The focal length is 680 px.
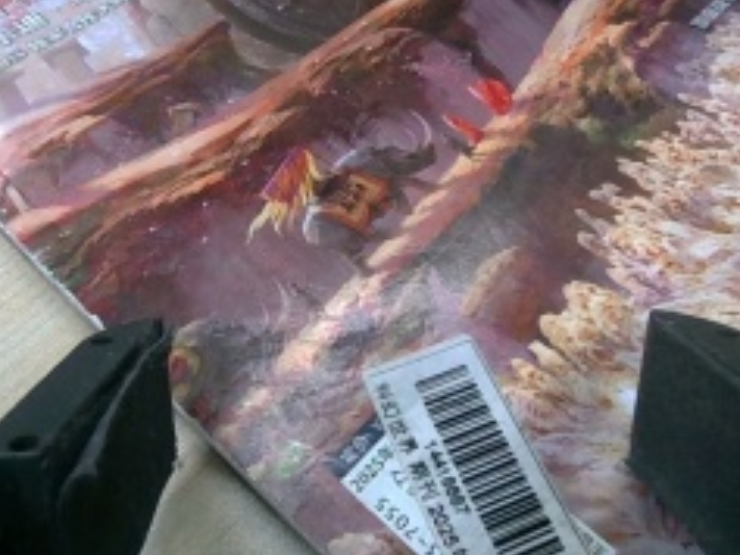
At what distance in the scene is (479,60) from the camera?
6.03 inches

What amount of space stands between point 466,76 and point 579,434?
0.08 metres

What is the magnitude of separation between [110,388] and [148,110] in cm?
8.7

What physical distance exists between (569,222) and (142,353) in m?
0.08

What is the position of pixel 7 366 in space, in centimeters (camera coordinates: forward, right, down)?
(11.8, -6.5, 1.6)

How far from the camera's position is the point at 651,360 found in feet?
0.29

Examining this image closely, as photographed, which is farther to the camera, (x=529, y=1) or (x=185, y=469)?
(x=529, y=1)

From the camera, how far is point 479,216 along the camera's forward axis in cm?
12.9

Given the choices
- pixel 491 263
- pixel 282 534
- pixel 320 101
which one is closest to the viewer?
pixel 282 534

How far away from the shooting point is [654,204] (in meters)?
0.13

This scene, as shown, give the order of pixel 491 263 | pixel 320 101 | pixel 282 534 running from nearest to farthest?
pixel 282 534 < pixel 491 263 < pixel 320 101

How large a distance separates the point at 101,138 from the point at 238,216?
3.7cm

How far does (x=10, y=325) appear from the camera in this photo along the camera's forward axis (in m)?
0.12

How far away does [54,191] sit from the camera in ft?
0.44

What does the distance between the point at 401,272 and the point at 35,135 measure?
3.27 inches

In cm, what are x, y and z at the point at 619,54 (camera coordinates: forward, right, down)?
(15.4, 5.5, -4.9)

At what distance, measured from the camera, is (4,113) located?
0.14m

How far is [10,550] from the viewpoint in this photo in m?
0.06

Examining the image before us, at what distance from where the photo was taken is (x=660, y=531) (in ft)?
0.33

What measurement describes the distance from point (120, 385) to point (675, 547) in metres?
0.08

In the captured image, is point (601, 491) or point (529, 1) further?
point (529, 1)

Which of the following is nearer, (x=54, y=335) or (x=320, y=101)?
(x=54, y=335)

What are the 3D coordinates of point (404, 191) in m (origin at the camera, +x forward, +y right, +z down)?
(0.132, 0.007, -0.016)
